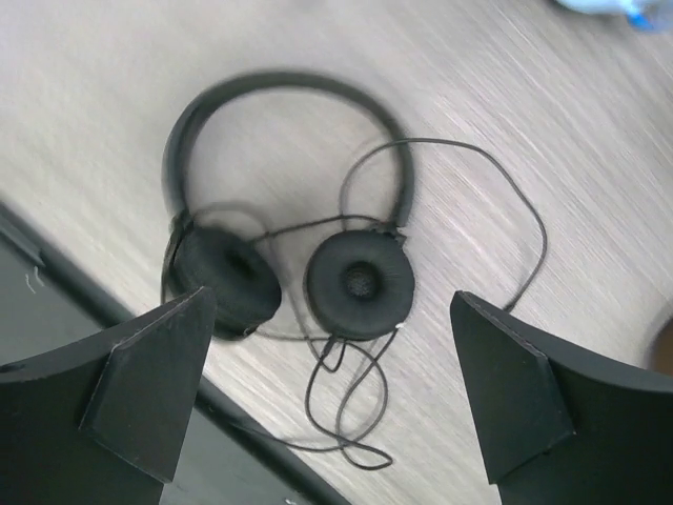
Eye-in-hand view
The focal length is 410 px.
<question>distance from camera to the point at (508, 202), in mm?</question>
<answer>That's 301 millimetres.</answer>
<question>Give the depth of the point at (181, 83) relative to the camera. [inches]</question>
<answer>The depth is 10.6 inches.</answer>
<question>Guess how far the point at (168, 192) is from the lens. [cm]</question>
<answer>I'd say 26.8 centimetres.</answer>
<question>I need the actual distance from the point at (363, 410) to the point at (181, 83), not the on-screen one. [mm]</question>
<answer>Close to 258 millimetres.</answer>
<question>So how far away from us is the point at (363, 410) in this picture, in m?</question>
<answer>About 0.297 metres.</answer>
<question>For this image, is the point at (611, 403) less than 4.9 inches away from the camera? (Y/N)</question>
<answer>Y</answer>
